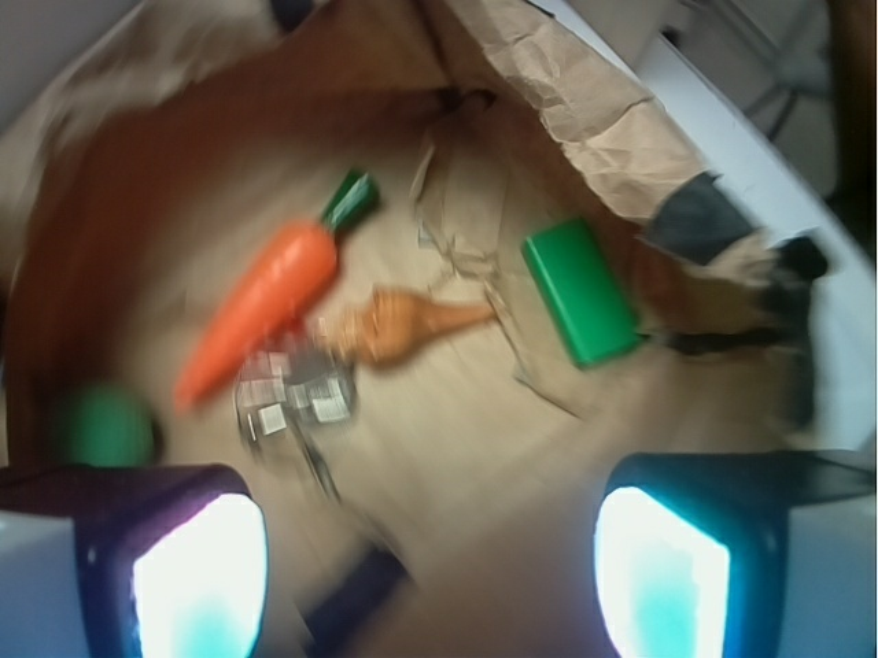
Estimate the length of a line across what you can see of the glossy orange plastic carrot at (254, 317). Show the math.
Actual size ~ 13.4 cm
Edges: (179, 410), (369, 178)
Apparent size = sqrt((369 - 179)**2 + (410 - 178)**2) = 300 px
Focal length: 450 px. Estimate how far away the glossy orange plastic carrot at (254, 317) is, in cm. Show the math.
Depth = focal length * actual size / apparent size = 450 * 13.4 / 300 = 20.1 cm
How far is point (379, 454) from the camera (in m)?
0.194
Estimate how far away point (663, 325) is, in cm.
18.6
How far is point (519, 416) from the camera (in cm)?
19.6
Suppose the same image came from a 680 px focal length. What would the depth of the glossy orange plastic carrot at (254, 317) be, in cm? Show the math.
Depth = focal length * actual size / apparent size = 680 * 13.4 / 300 = 30.4 cm
